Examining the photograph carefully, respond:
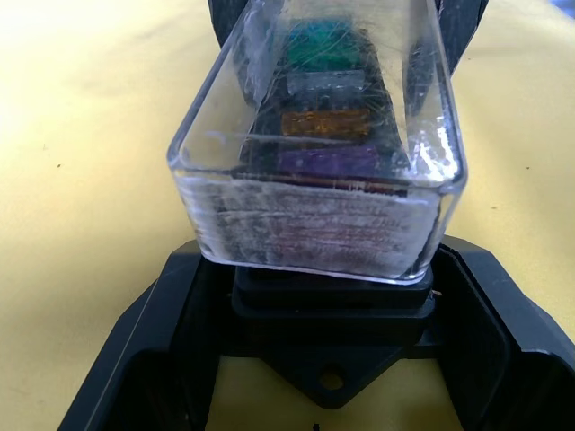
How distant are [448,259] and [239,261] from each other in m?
0.04

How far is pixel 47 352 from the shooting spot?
8.0 cm

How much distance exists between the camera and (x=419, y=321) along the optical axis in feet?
0.22

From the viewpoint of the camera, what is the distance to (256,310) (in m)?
0.07

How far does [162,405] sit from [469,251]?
65 mm

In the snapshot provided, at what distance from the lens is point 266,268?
0.06 meters

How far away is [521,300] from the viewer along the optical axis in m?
0.06

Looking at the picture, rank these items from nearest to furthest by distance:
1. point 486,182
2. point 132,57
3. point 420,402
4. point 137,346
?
point 137,346 < point 420,402 < point 486,182 < point 132,57

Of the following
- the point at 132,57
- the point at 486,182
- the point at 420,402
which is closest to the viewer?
the point at 420,402

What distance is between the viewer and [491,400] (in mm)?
60

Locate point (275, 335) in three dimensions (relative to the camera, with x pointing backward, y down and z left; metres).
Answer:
(-0.071, 0.024, 0.002)

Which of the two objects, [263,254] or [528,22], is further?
[528,22]

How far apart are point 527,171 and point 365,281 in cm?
8.5

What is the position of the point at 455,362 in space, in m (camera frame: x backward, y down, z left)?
(-0.070, 0.029, -0.034)

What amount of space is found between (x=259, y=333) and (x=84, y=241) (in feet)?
0.21

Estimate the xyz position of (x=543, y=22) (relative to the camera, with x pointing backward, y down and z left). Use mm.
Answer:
(-186, -102, -137)

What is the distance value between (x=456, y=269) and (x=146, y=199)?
89 millimetres

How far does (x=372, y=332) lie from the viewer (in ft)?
0.23

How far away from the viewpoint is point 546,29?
0.18m

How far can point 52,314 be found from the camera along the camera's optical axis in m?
0.09

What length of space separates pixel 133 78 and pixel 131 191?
7.6 centimetres

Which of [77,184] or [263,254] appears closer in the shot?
[263,254]

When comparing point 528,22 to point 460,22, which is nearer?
point 460,22
